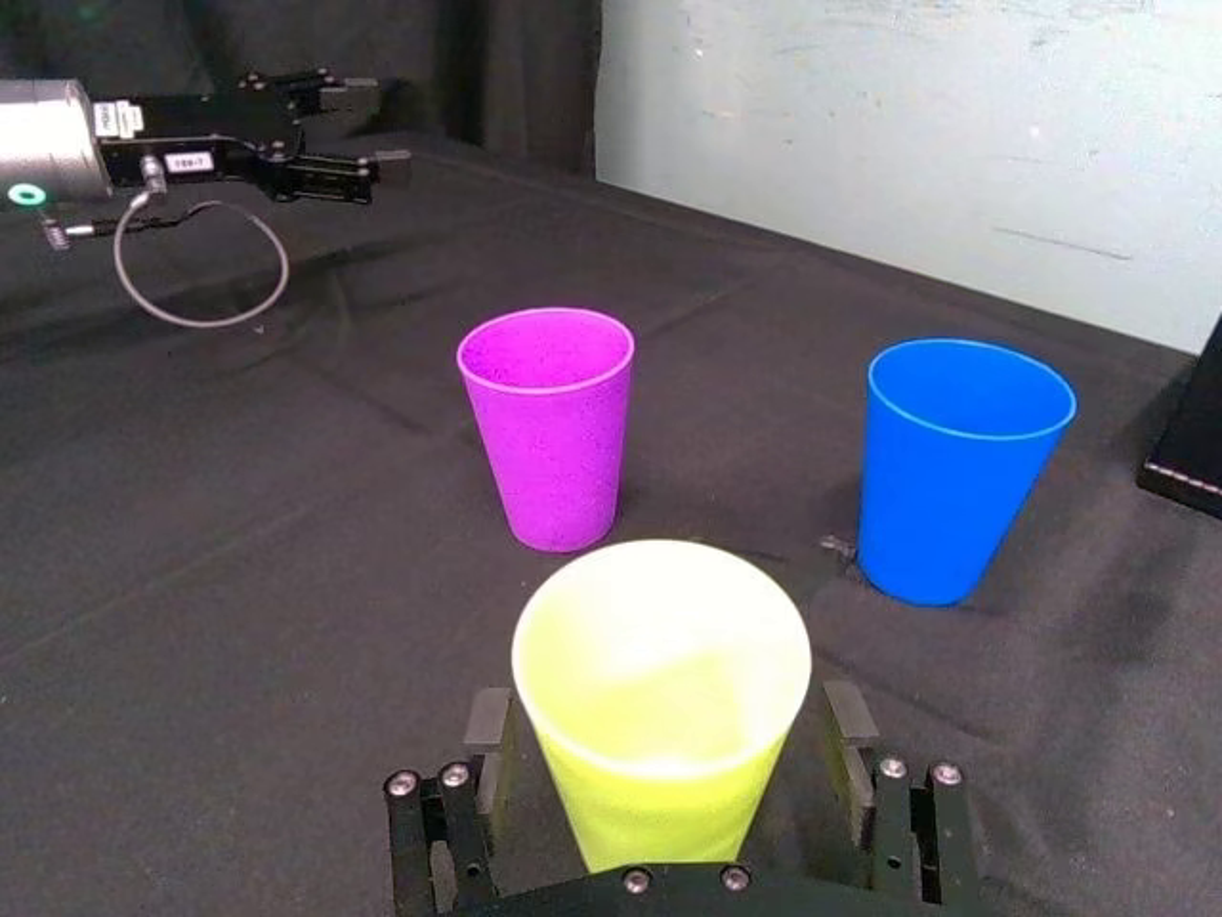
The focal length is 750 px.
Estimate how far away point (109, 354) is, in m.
0.451
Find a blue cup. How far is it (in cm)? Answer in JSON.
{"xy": [955, 467], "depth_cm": 22.8}
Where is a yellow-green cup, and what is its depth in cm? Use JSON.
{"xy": [665, 696], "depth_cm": 20.0}
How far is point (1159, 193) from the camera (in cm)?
60.8
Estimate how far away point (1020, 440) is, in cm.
21.8
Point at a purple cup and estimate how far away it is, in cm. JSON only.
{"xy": [548, 423], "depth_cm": 25.4}
